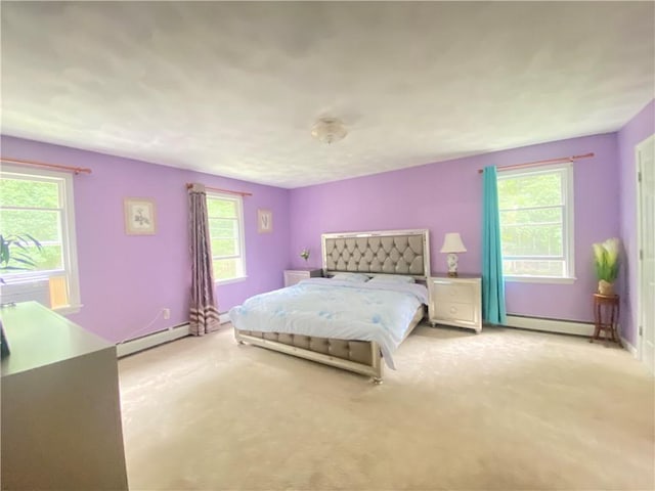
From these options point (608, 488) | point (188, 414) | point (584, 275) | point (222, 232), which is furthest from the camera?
point (222, 232)

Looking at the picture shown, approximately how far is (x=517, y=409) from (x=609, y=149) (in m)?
3.16

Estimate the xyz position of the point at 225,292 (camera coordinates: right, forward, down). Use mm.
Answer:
(-1698, 4750, 776)

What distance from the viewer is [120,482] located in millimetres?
1028

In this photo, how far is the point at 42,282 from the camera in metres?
2.49

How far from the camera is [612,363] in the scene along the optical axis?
2.80 m

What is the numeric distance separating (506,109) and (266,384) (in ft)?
10.8

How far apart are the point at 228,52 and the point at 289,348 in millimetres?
2755

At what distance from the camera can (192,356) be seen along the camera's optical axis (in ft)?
11.0

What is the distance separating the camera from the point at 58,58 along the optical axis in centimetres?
161

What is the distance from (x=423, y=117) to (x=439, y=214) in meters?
2.06

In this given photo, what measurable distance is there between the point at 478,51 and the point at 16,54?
2596mm

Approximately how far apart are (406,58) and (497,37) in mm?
483

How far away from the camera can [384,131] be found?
293 centimetres

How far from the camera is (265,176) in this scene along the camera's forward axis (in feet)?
15.8

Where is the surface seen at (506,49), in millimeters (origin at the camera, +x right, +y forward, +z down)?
(1047, 1670, -1149)

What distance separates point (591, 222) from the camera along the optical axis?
134 inches

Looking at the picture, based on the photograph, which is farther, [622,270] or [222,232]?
[222,232]

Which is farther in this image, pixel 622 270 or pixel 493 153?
pixel 493 153

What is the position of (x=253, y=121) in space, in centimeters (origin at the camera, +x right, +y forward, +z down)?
(-67, 256, -112)

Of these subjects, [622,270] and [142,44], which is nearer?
[142,44]

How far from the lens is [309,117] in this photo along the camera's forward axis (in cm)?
250

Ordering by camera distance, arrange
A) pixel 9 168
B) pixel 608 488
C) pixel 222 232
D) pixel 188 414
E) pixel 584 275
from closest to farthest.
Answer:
pixel 608 488 → pixel 188 414 → pixel 9 168 → pixel 584 275 → pixel 222 232
